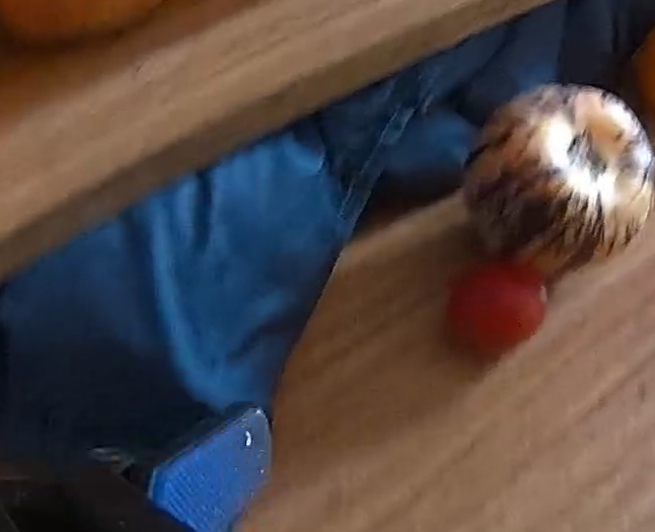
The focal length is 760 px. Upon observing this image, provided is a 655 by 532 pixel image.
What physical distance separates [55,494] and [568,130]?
141 millimetres

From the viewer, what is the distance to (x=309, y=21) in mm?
177

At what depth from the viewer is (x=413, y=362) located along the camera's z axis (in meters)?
0.20

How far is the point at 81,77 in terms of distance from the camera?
17.2 centimetres

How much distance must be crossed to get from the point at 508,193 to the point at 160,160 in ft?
0.27

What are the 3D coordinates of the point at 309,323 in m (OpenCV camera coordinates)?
(-0.005, 0.016, 0.207)

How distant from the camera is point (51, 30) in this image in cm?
16.8

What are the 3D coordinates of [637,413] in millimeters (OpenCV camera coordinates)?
(78, 39, 179)

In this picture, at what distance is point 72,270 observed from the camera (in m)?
0.16

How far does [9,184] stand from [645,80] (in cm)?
19.5

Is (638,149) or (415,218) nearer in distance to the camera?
(638,149)

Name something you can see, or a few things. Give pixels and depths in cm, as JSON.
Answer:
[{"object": "cherry tomato", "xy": [495, 303], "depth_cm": 18.6}, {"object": "striped round fruit", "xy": [561, 174], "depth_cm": 17.1}, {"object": "blue jacket", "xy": [176, 276], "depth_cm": 16.7}]

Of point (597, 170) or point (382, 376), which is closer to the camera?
point (597, 170)

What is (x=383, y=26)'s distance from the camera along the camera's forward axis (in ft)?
0.57

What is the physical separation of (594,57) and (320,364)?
0.14 m

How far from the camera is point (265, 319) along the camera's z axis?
184 millimetres

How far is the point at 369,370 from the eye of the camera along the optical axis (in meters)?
0.20

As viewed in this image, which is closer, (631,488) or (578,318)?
(631,488)
